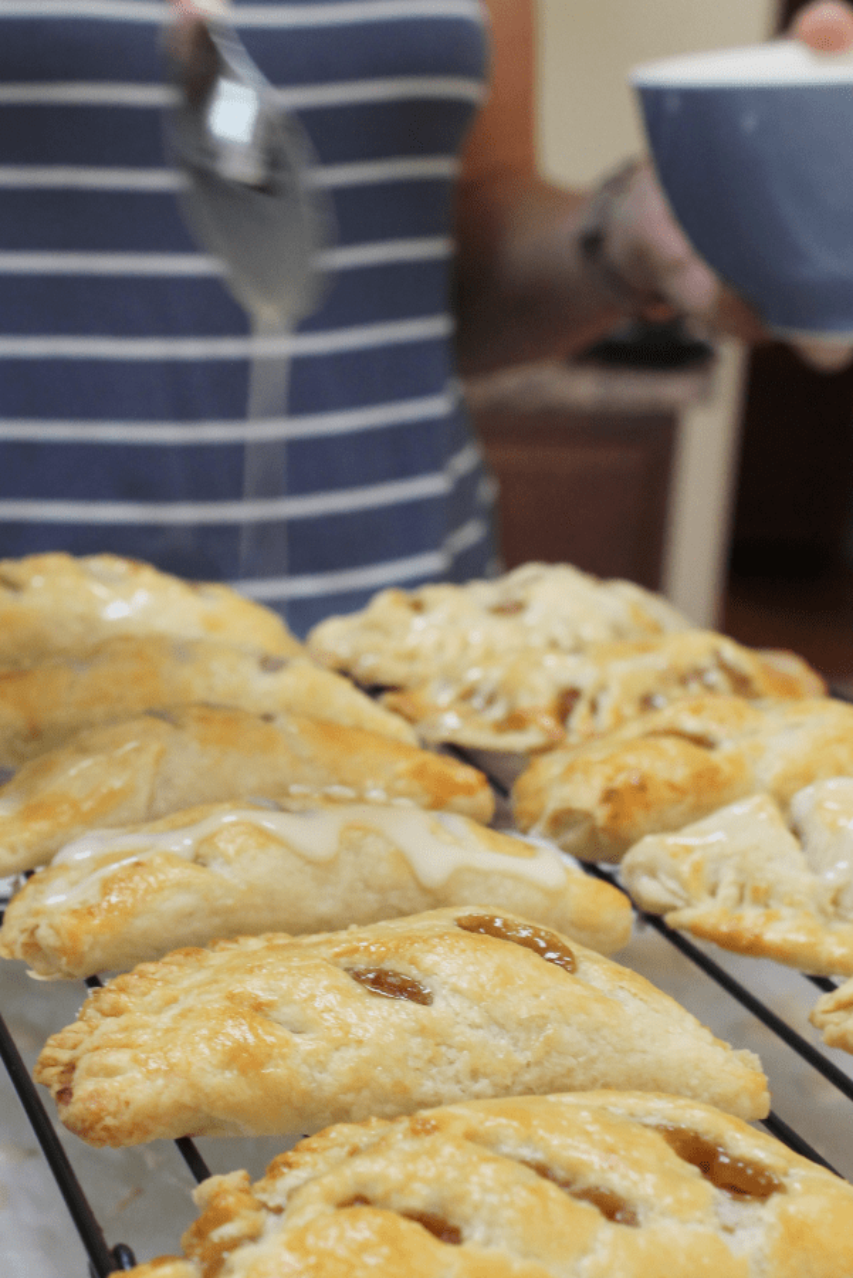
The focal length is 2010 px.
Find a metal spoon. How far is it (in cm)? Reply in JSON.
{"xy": [246, 176], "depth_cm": 45.7}
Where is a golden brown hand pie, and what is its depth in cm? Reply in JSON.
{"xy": [371, 1033], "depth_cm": 38.3}
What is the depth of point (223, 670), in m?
0.52
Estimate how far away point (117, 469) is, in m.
0.67
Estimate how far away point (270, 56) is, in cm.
64.2
